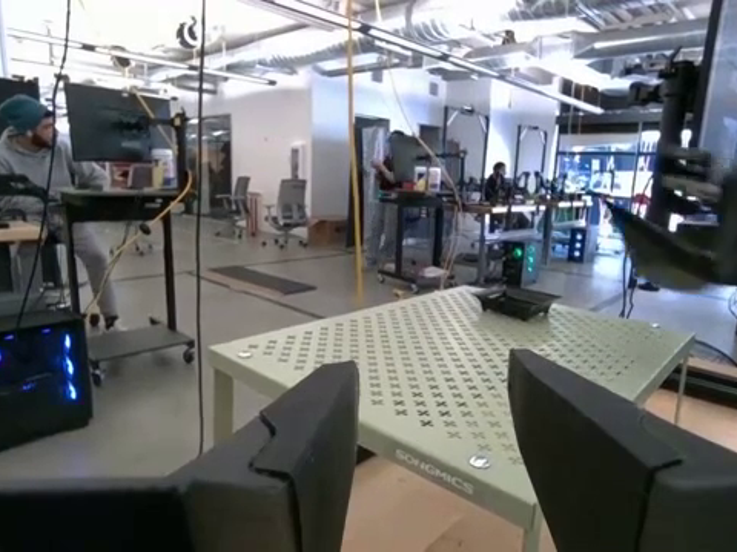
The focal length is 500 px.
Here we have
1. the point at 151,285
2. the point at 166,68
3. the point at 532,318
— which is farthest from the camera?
the point at 166,68

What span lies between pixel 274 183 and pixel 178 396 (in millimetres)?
3625

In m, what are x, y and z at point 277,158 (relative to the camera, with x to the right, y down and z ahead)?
(-1.006, -1.301, 5.557)

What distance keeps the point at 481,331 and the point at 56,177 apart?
2.418m

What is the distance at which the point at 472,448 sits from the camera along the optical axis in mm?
213

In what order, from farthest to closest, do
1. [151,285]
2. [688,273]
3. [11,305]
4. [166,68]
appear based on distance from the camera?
[166,68] → [151,285] → [11,305] → [688,273]

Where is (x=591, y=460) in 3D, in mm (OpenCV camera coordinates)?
(32, 27, 70)

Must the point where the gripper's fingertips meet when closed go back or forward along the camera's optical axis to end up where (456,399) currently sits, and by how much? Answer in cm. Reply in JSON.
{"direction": "forward", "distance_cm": 15.2}

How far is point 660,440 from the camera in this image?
0.207ft

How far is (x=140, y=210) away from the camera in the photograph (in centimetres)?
240.8

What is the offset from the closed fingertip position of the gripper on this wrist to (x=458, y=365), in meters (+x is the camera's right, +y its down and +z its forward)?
(0.043, 0.036, 0.201)

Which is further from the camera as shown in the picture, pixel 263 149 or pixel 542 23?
pixel 263 149

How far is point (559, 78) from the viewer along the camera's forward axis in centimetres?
476.9

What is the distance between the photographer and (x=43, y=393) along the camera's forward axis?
1967mm

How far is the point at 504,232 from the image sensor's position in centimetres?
449.9

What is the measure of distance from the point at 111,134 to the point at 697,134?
2.254 m

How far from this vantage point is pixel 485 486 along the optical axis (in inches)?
7.62

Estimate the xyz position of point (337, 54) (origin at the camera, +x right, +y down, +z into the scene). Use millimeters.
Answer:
(-314, -2247, 5057)

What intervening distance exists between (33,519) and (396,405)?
224 millimetres

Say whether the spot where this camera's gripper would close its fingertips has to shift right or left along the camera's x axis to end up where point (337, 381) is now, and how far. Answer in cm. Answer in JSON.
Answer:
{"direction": "left", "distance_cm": 1.9}

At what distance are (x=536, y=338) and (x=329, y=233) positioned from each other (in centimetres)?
537.3

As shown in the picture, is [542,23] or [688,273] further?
[542,23]

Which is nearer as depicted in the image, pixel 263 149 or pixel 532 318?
pixel 532 318

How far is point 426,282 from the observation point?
4.130 m

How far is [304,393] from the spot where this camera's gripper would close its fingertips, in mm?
34

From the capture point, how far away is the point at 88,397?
81.79 inches

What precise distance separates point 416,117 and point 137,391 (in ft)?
12.534
